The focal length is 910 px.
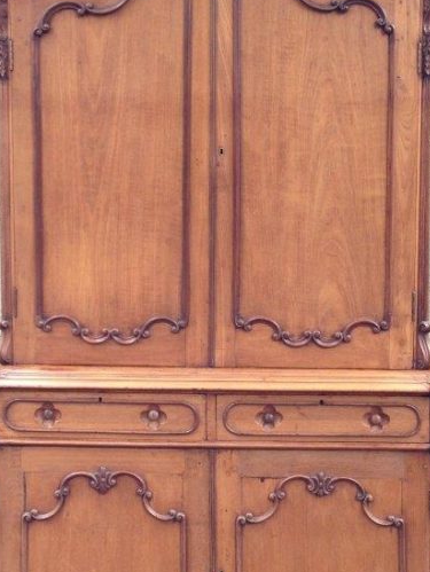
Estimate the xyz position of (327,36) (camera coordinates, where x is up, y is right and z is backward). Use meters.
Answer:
(0.73, 0.33, -2.63)

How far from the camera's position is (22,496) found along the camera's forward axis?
2.77 meters

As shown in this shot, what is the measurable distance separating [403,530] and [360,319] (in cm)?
64

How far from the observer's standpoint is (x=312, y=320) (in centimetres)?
270

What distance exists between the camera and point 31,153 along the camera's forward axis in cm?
271

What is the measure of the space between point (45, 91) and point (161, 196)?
1.53ft

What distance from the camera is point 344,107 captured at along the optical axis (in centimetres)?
265

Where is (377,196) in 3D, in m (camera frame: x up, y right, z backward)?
(0.26, 0.48, -2.67)

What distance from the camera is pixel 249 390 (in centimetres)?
266

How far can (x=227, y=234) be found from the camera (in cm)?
268

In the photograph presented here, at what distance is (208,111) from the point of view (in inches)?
105

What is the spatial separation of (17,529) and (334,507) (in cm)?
96

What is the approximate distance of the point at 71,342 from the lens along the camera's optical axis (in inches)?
108

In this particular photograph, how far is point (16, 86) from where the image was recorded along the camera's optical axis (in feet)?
8.85

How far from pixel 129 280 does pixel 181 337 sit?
23 centimetres

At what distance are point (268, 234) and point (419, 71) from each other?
0.65 metres

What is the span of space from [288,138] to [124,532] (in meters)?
1.28

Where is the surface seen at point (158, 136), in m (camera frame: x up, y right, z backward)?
(0.44, -0.17, -2.69)
